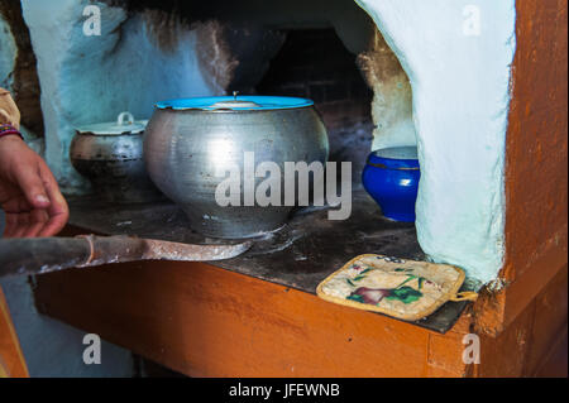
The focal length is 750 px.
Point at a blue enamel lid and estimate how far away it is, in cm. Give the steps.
Position in the image: (235, 102)
Opposite edges: (156, 104), (312, 102)
Apparent span = sqrt((312 - 156)^2 + (104 - 102)^2) = 156 px
Actual span: about 25.0 cm
Depth = focal length * actual span / apparent span = 750 * 25.0 / 156 = 120.2 cm
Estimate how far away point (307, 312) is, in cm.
103.1
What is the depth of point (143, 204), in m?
1.33
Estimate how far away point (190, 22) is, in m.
1.46
